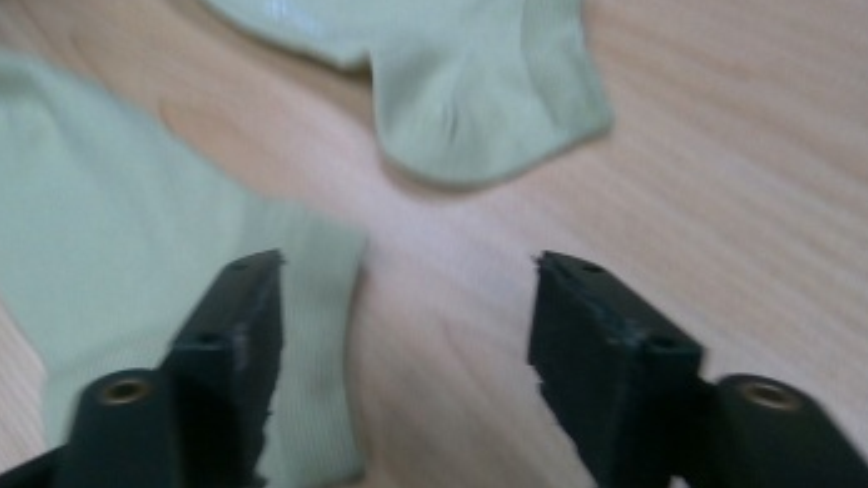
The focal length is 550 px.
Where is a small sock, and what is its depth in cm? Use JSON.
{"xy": [96, 221], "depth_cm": 16.7}
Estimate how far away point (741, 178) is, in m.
0.16
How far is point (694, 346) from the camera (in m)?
0.07
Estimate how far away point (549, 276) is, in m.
0.09
